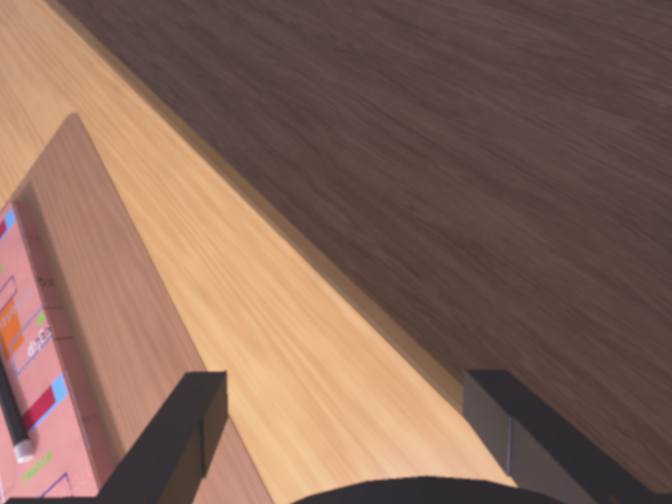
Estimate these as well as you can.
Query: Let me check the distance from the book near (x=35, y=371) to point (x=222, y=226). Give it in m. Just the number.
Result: 0.150
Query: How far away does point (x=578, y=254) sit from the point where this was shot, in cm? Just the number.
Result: 84.1
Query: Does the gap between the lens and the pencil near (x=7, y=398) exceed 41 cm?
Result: no
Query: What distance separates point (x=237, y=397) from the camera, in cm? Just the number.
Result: 16.5
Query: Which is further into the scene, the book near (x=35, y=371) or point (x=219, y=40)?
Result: point (x=219, y=40)
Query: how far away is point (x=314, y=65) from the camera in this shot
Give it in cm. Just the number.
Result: 117.9
